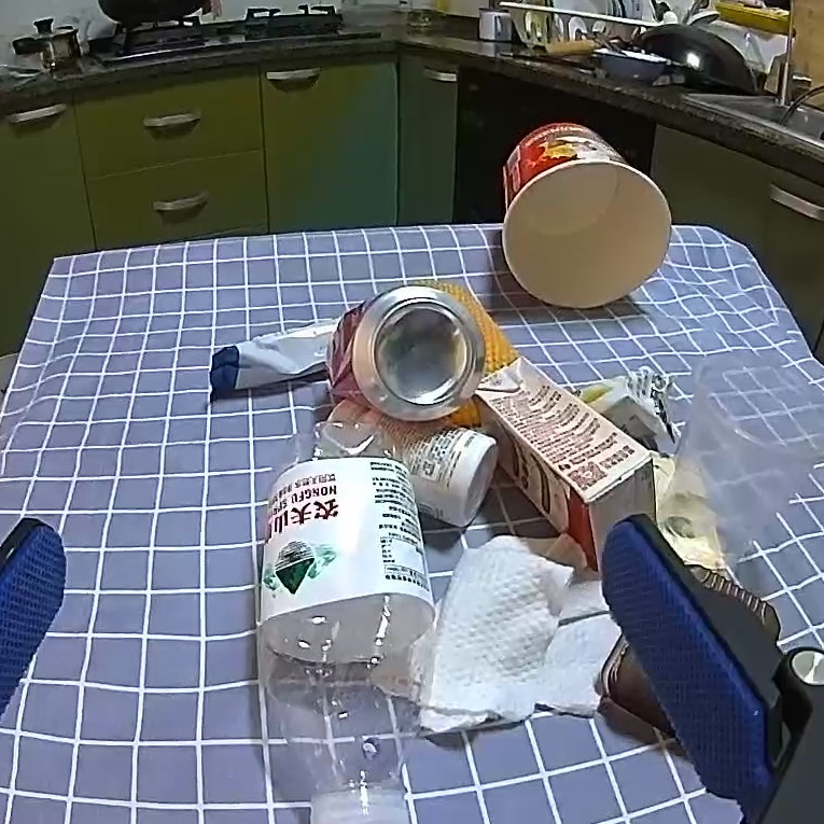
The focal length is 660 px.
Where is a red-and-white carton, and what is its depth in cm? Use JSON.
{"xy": [569, 450], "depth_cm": 28.1}
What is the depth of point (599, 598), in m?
0.271
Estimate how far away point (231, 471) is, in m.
0.365
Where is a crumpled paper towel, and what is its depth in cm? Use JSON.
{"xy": [504, 633], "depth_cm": 24.9}
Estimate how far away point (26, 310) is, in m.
1.590
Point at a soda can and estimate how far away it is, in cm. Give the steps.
Location: (418, 353)
Opposite edges: (346, 348), (484, 359)
Size in the image = sqrt((484 - 346)^2 + (359 - 348)^2) = 138 px
Physical size ≈ 6.7 cm
Depth = focal length * physical size / size in the image = 660 * 6.7 / 138 = 32.0 cm
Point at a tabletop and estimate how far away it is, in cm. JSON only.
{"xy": [138, 800], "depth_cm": 20.1}
